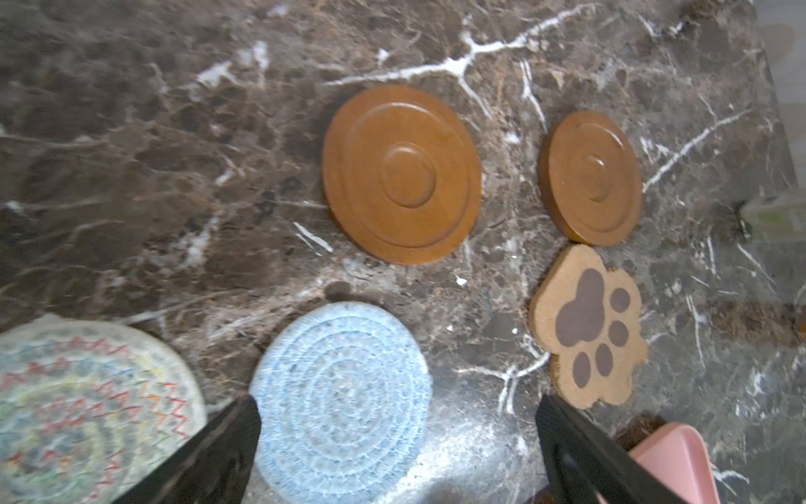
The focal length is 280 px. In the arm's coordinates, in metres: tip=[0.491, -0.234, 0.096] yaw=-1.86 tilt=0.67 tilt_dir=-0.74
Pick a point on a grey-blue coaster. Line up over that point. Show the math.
Grey-blue coaster: pixel (343, 399)
Where the gripper would land: (354, 363)
Offset right in the picture: about -0.006 m
Offset up in the picture: about -0.018 m
Picture right, in the arm's axes = (cos(yaw), sin(yaw)) = (cos(-1.86), sin(-1.86)) = (-0.285, -0.958)
Picture up, in the arm's axes = (-sin(yaw), cos(yaw)) = (0.958, -0.285)
Move = offset right * picture right + offset up * picture up = -0.006 * (-0.285, -0.958) + (-0.018) * (0.958, -0.285) = (-0.016, 0.011) m
New position = tip + move = (0.491, -0.234) + (-0.016, 0.011) = (0.475, -0.223) m
Distance to move = sqrt((-0.016)^2 + 0.011^2) = 0.019 m
Already lined up (within 0.02 m)? 0.019 < 0.02, so yes
